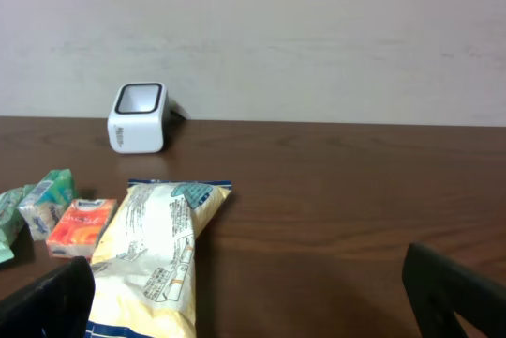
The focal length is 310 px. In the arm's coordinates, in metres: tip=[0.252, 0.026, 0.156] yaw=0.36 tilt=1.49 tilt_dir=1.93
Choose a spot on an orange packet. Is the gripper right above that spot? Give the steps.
Orange packet: pixel (71, 239)
Going straight down, the gripper lands: below the picture
Offset right in the picture ≈ -0.173 m
Offset up in the picture ≈ 0.162 m
Picture right, in the arm's axes = (cos(yaw), sin(yaw)) = (cos(0.36), sin(0.36)) = (0.936, 0.352)
Picture up, in the arm's axes = (-sin(yaw), cos(yaw)) = (-0.352, 0.936)
Move = offset right × picture right + offset up × picture up = -0.173 × (0.936, 0.352) + 0.162 × (-0.352, 0.936) = (-0.219, 0.091) m
Target = tip + move = (0.252, 0.026) + (-0.219, 0.091) = (0.033, 0.117) m
Length of the move = √((-0.219)² + 0.091²) = 0.237 m
Lined up (within 0.02 m)? 0.237 ≥ 0.02, so no
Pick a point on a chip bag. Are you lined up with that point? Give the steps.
Chip bag: pixel (142, 258)
Going straight down, the gripper lands: below the picture
Offset right in the picture ≈ -0.088 m
Offset up in the picture ≈ 0.126 m
Picture right, in the arm's axes = (cos(yaw), sin(yaw)) = (cos(0.36), sin(0.36)) = (0.936, 0.352)
Picture up, in the arm's axes = (-sin(yaw), cos(yaw)) = (-0.352, 0.936)
Move = offset right × picture right + offset up × picture up = -0.088 × (0.936, 0.352) + 0.126 × (-0.352, 0.936) = (-0.127, 0.087) m
Target = tip + move = (0.252, 0.026) + (-0.127, 0.087) = (0.125, 0.113) m
Length of the move = √((-0.127)² + 0.087²) = 0.154 m
Lined up (within 0.02 m)? 0.154 ≥ 0.02, so no
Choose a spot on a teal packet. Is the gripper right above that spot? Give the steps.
Teal packet: pixel (44, 205)
Going straight down, the gripper lands: below the picture
Offset right in the picture ≈ -0.214 m
Offset up in the picture ≈ 0.196 m
Picture right, in the arm's axes = (cos(yaw), sin(yaw)) = (cos(0.36), sin(0.36)) = (0.936, 0.352)
Picture up, in the arm's axes = (-sin(yaw), cos(yaw)) = (-0.352, 0.936)
Move = offset right × picture right + offset up × picture up = -0.214 × (0.936, 0.352) + 0.196 × (-0.352, 0.936) = (-0.269, 0.108) m
Target = tip + move = (0.252, 0.026) + (-0.269, 0.108) = (-0.017, 0.134) m
Length of the move = √((-0.269)² + 0.108²) = 0.290 m
Lined up (within 0.02 m)? 0.290 ≥ 0.02, so no
